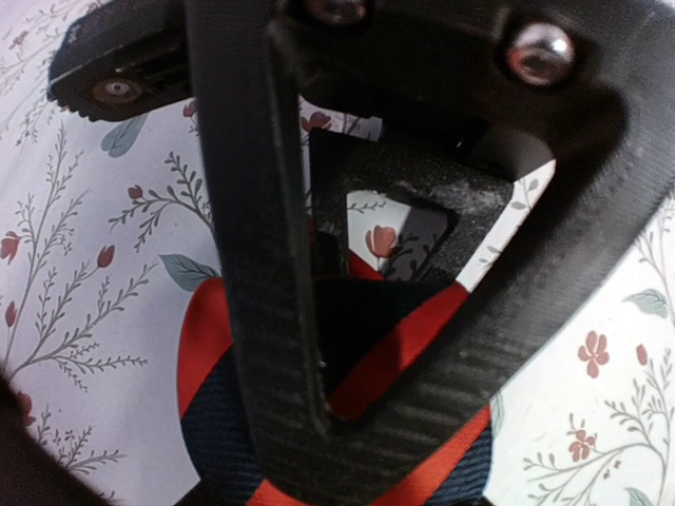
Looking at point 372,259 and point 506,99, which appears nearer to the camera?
point 506,99

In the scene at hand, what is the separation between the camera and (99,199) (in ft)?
0.41

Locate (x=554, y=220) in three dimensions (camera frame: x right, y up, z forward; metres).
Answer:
(0.023, 0.003, 0.033)

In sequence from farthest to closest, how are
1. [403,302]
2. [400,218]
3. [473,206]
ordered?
[400,218]
[473,206]
[403,302]

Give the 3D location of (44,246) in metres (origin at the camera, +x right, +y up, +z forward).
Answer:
(-0.125, 0.001, 0.121)

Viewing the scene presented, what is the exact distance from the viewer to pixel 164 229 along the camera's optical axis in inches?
4.81

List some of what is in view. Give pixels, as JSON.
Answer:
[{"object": "coil", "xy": [206, 349]}]

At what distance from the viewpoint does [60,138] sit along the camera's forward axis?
13.5cm

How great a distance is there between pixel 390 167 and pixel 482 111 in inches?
2.52

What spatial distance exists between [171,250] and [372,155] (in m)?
0.08

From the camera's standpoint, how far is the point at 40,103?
0.468 ft

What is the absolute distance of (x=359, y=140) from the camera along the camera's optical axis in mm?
106

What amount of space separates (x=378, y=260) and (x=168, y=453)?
3.92 inches

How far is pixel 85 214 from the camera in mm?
124

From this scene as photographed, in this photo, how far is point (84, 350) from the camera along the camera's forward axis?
4.33 inches

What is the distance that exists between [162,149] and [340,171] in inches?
3.07

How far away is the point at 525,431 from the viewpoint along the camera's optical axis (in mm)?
102

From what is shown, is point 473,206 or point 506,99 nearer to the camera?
point 506,99
